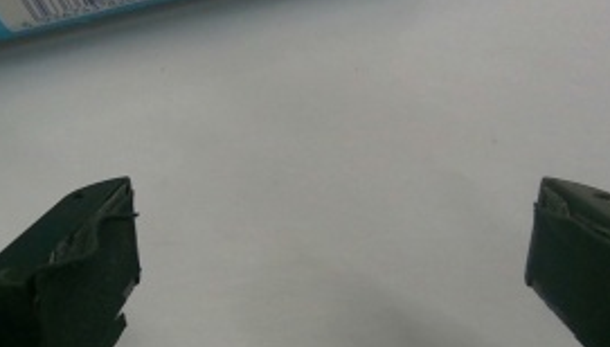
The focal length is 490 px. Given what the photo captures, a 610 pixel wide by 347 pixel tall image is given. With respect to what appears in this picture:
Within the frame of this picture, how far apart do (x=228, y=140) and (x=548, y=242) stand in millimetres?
99

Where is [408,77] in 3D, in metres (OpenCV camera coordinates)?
(0.037, -0.034, 0.176)

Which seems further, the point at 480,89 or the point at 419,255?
the point at 480,89

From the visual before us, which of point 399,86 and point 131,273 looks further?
point 399,86

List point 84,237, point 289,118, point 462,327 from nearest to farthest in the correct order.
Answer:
point 84,237
point 462,327
point 289,118

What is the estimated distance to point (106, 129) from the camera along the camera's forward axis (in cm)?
15.7

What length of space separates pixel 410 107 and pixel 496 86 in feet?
0.111

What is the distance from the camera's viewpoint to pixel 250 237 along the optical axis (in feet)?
0.459

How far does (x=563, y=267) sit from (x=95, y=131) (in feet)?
0.446

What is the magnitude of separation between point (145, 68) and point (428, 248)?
0.113m

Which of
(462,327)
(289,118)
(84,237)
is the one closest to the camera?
(84,237)

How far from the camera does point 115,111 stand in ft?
0.528

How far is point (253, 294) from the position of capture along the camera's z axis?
0.431ft

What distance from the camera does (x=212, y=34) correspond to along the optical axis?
182mm

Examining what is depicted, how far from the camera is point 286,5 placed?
193mm

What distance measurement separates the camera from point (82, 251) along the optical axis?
72 millimetres

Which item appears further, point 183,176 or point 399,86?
point 399,86

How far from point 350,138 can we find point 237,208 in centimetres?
4.4

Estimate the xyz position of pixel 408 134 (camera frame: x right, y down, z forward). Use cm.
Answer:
(3.4, -1.3, 16.3)

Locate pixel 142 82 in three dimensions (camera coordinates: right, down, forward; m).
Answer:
(-0.056, -0.032, 0.168)

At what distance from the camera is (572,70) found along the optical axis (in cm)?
18.4

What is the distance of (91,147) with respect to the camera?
0.153m
